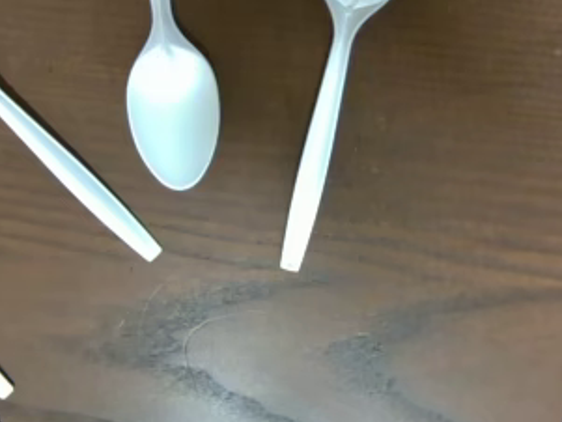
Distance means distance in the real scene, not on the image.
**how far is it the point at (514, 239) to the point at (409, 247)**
4.4 centimeters

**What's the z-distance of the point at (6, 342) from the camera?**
Somewhere near 26.1 centimeters.

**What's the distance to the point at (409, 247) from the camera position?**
Close to 25.6 centimeters.

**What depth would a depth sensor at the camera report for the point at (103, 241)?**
The depth is 25.8 centimeters.

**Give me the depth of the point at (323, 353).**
I'd say 26.0 centimeters.

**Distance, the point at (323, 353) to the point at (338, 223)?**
Around 5.6 centimeters, point to point.

